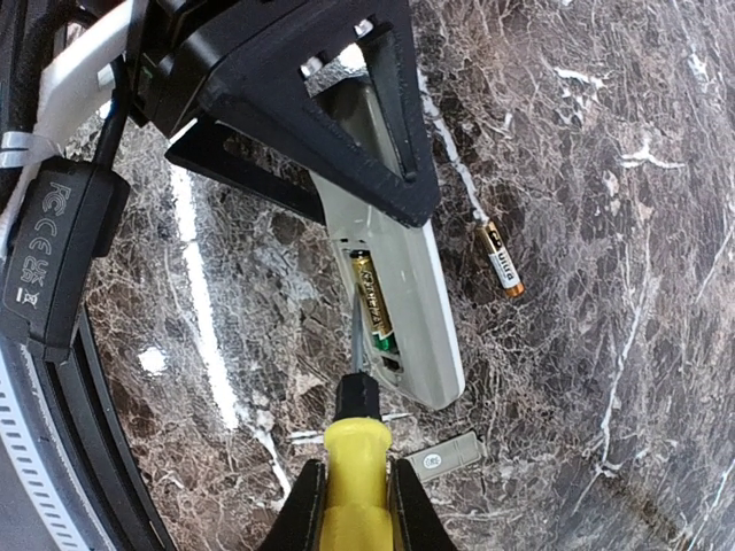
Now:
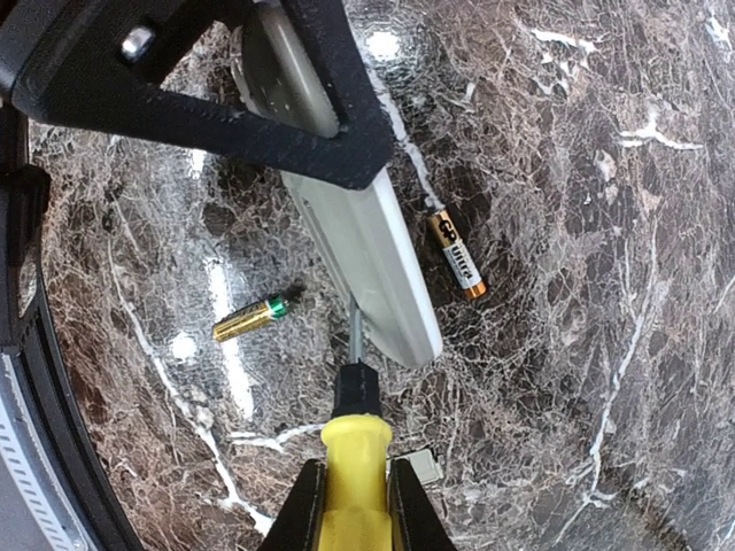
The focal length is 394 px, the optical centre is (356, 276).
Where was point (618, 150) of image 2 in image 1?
[620, 171]
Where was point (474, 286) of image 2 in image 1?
[515, 286]
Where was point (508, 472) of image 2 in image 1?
[536, 448]
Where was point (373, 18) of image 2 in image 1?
[427, 50]
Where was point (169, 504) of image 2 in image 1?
[218, 512]
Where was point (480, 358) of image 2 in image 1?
[516, 347]
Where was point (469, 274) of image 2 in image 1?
[511, 276]
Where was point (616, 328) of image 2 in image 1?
[619, 318]
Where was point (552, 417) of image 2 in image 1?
[572, 396]
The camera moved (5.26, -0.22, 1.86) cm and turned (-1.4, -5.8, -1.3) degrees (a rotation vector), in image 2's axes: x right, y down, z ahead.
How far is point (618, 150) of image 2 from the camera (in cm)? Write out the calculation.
In image 1: (620, 171)
Lens distortion: too large to triangulate
Depth ~ 17.1 cm
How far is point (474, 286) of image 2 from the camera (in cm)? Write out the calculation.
In image 1: (515, 286)
Lens distortion: too large to triangulate
Depth ~ 17.7 cm
